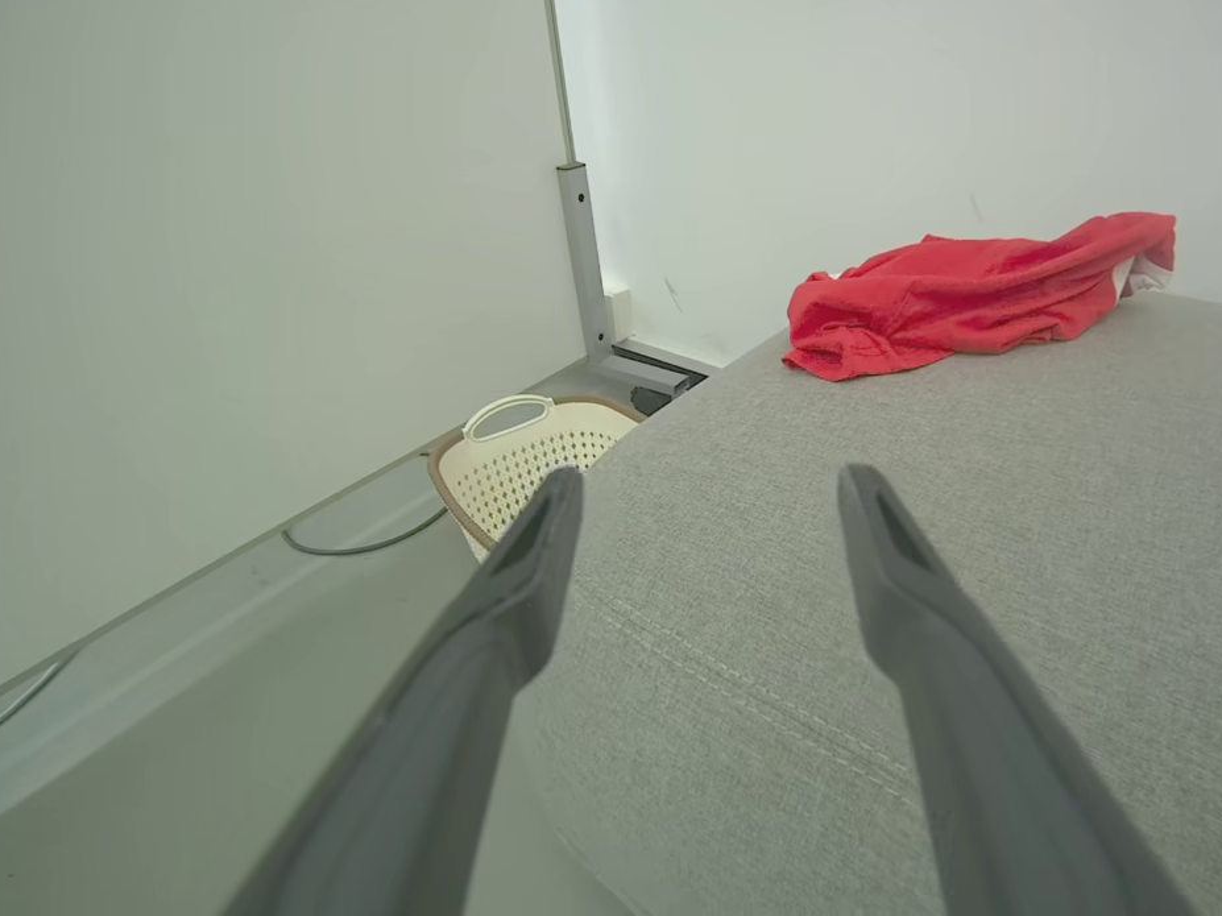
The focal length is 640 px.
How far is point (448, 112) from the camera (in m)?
0.741
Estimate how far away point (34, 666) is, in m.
0.569
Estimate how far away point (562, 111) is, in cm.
86.9
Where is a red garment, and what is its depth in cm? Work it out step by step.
Position in the image: (944, 298)
Edge pixels: (792, 325), (1172, 257)
Apparent span = √((1172 − 792)² + (325 − 257)²) = 386 px
True span ≈ 25.6 cm
Depth = focal length × true span ÷ apparent span = 640 × 25.6 ÷ 386 = 42.4 cm
